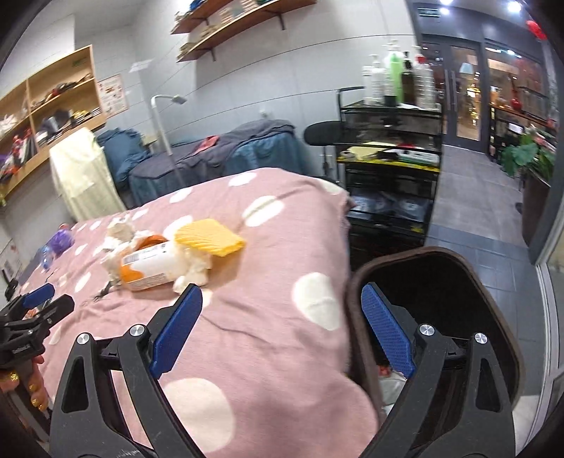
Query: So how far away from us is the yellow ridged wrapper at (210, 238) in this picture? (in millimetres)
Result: 293mm
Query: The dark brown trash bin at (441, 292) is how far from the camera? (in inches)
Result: 11.5in
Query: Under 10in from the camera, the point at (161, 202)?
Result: No
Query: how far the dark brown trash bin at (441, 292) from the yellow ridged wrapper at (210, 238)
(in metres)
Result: 0.390m
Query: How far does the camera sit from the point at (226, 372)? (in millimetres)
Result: 145mm
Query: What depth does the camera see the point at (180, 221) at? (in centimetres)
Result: 42.2cm
